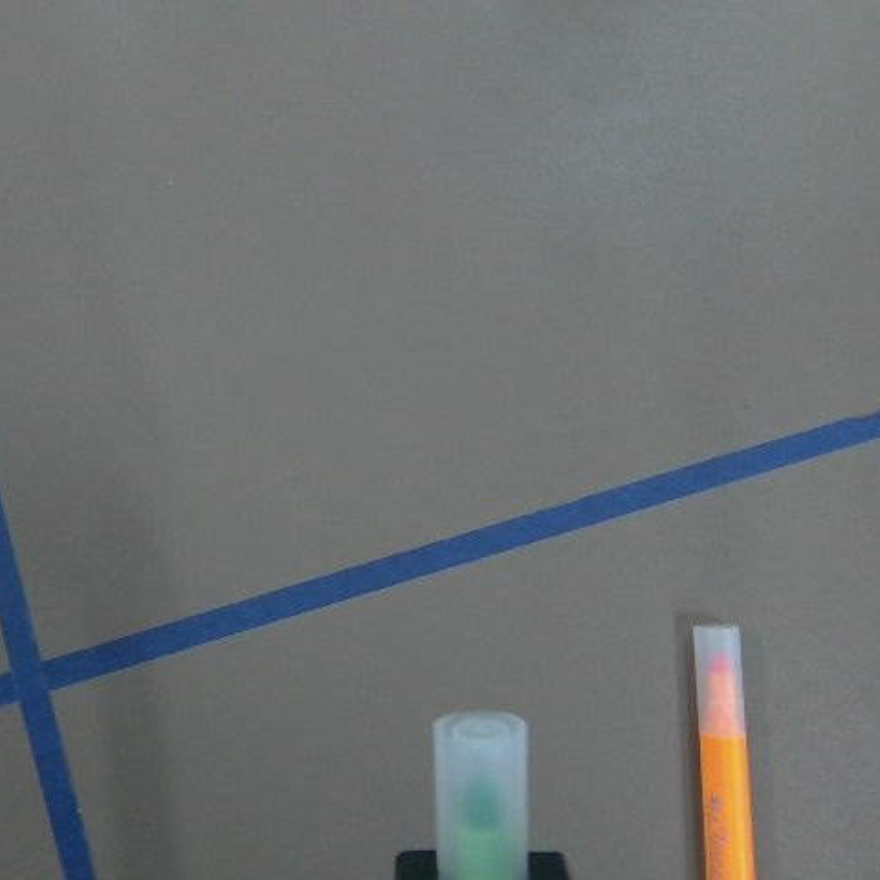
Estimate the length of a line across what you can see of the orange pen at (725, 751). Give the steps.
Physical size ≈ 1.5 cm
Endpoints: (701, 753), (746, 751)
Size in the image = √((746 − 701)² + (753 − 751)²) = 45 px
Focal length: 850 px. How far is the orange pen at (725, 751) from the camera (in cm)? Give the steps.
Depth = focal length × physical size / size in the image = 850 × 1.5 / 45 = 28.3 cm
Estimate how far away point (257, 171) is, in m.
0.307
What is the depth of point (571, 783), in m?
0.292
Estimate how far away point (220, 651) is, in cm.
28.8
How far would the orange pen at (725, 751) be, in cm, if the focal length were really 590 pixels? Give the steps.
Depth = focal length × physical size / size in the image = 590 × 1.5 / 45 = 19.7 cm
